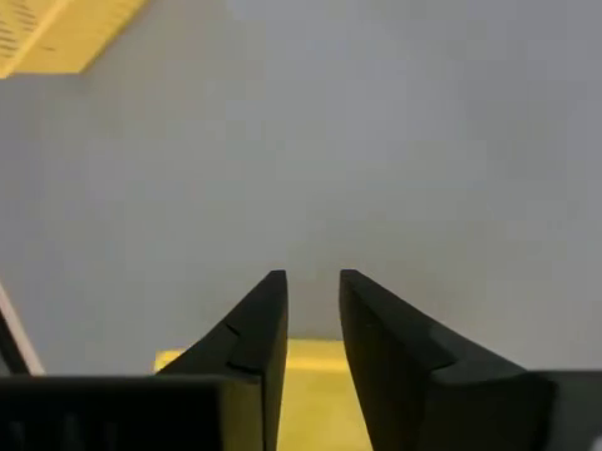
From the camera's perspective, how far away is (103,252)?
0.271m

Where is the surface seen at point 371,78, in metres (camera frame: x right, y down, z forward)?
(0.036, -0.076, 0.213)

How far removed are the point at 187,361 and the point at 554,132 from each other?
197 millimetres

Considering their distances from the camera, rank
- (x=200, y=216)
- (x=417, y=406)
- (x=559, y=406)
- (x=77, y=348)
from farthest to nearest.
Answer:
(x=77, y=348) → (x=200, y=216) → (x=417, y=406) → (x=559, y=406)

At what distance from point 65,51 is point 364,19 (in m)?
0.168

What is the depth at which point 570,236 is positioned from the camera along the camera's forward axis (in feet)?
0.638

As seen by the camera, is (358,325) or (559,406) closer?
(559,406)

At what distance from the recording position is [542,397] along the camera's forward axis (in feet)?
0.123

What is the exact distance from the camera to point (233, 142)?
9.35 inches

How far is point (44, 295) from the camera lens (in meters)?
0.290

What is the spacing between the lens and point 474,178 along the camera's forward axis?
204 millimetres

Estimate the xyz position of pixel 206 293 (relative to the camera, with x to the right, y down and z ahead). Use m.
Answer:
(-0.059, 0.042, 0.252)

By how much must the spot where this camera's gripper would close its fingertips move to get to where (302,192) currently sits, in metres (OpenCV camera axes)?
(-0.005, -0.037, 0.119)

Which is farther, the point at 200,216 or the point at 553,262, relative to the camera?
the point at 200,216

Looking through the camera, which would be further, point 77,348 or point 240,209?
point 77,348

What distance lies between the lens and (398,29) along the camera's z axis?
0.207 metres

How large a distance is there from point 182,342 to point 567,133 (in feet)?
0.786

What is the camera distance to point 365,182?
0.718ft

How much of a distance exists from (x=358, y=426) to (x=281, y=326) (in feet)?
0.596

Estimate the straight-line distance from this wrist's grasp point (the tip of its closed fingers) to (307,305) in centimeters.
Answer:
12.8

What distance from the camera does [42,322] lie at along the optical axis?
0.294m

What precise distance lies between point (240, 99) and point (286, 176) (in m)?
0.052

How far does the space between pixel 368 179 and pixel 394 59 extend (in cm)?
6.1

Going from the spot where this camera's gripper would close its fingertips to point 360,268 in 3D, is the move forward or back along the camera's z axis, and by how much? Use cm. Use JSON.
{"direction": "forward", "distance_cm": 11.4}

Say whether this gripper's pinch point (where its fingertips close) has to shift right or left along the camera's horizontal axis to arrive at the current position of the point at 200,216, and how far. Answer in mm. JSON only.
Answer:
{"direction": "left", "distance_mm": 67}

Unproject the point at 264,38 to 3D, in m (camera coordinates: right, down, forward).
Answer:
(-0.021, -0.103, 0.227)

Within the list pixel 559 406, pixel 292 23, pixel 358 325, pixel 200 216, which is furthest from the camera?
pixel 200 216
